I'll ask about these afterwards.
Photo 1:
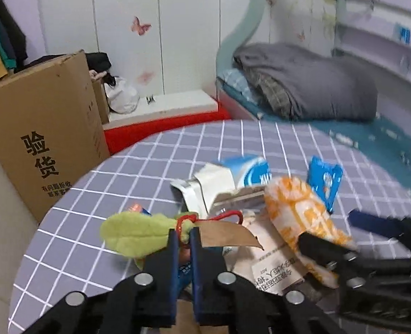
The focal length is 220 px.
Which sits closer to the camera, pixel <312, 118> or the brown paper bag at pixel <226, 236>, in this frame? Closer: the brown paper bag at pixel <226, 236>
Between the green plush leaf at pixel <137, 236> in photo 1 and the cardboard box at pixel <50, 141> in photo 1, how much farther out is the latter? The cardboard box at pixel <50, 141> in photo 1 is 562 mm farther back.
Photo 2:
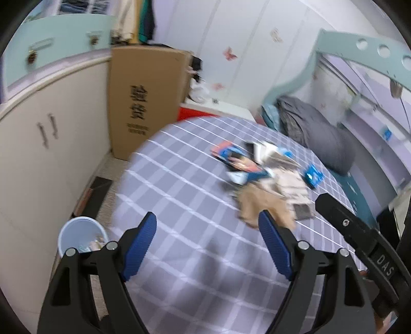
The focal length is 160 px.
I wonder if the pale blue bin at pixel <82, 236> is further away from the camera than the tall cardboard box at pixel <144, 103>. No
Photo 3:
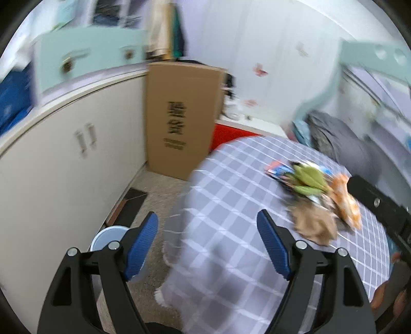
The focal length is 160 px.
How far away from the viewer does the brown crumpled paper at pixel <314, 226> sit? It's 184 mm away.
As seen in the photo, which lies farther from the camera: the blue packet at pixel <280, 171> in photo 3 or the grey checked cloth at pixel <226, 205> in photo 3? The blue packet, by depth.
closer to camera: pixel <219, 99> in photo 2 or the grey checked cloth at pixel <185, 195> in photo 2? Going with the grey checked cloth at pixel <185, 195> in photo 2.
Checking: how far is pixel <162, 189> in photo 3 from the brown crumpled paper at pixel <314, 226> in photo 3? Looks like 1060 mm.
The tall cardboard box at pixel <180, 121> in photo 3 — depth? Estimated at 928 mm.
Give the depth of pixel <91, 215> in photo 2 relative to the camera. I'd say 745 mm.
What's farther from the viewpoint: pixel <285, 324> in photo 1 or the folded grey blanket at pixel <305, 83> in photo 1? The folded grey blanket at pixel <305, 83> in photo 1 is further away.
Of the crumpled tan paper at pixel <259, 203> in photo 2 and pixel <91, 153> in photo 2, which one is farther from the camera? pixel <91, 153> in photo 2
